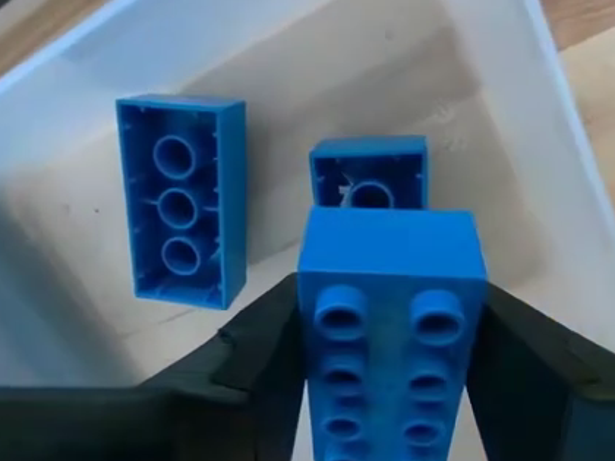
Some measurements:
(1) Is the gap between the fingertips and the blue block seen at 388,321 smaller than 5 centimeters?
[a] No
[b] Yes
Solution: [b] Yes
